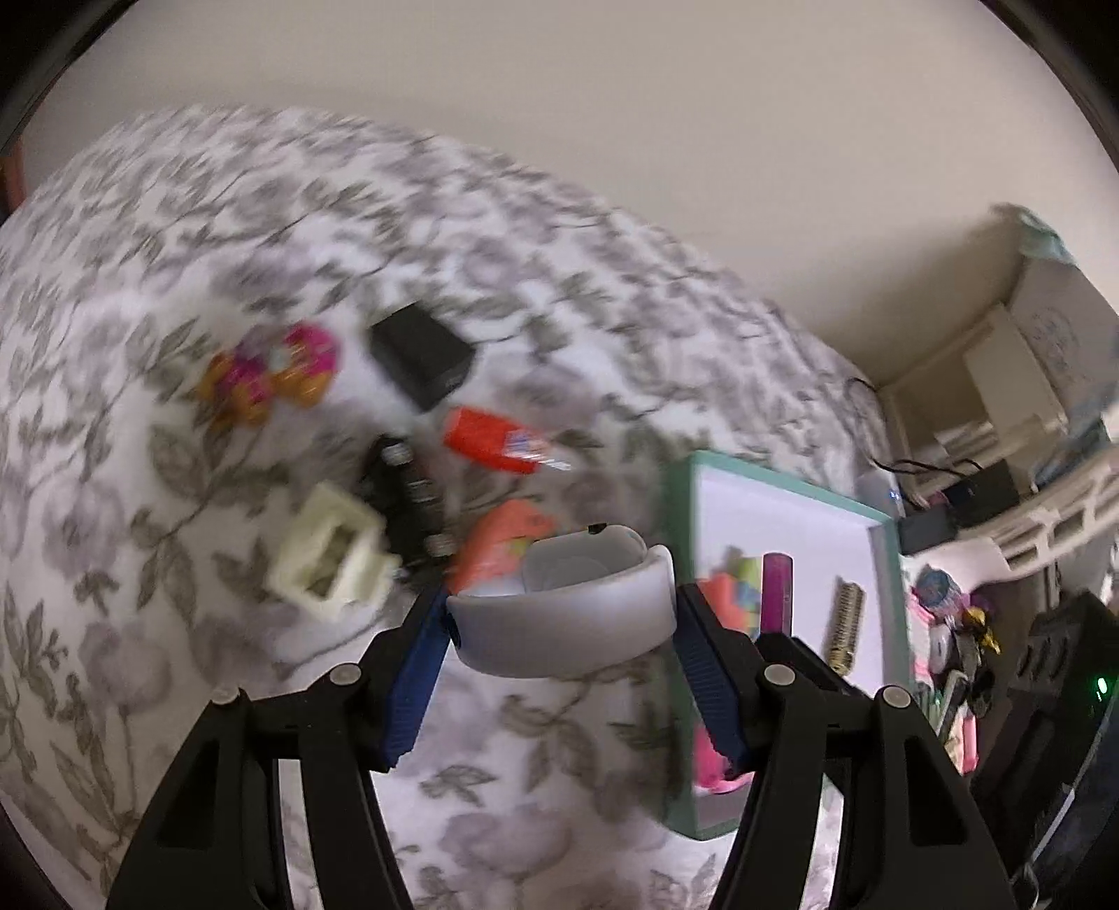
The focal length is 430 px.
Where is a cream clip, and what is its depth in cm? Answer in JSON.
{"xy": [326, 561], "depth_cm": 17.7}
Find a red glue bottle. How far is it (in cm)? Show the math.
Position in the image: (490, 439)
Edge pixels: (499, 471), (515, 422)
Span in the image = sqrt((515 - 499)^2 + (471 - 422)^2) = 52 px
Real span: about 2.7 cm
Distance from the camera = focal length * real span / span in the image = 430 * 2.7 / 52 = 22.3 cm
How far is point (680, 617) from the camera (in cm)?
10.1
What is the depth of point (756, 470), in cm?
27.6
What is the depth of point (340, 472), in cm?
19.5
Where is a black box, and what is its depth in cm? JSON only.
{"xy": [420, 353], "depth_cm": 20.5}
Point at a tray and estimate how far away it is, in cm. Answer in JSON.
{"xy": [679, 533], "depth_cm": 24.4}
